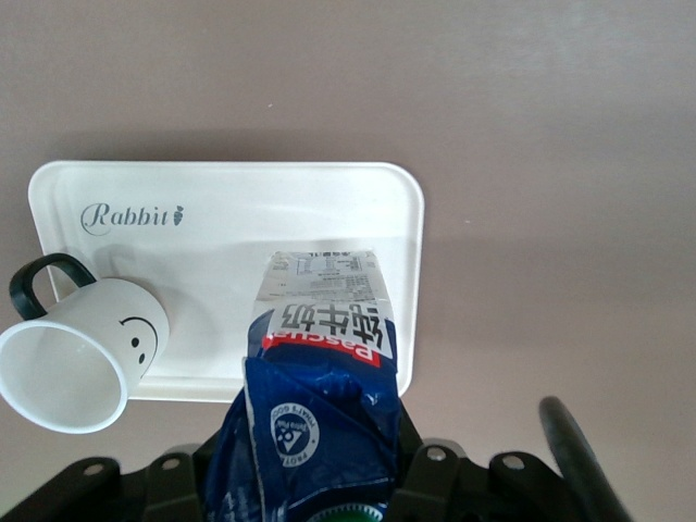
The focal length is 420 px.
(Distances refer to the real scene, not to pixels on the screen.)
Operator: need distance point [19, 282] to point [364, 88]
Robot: 11.2 inches
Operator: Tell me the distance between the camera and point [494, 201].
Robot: 12.9 inches
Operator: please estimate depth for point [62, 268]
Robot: 13.2 inches
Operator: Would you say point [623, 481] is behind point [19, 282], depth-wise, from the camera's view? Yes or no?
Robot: yes
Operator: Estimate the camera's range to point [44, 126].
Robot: 12.6 inches
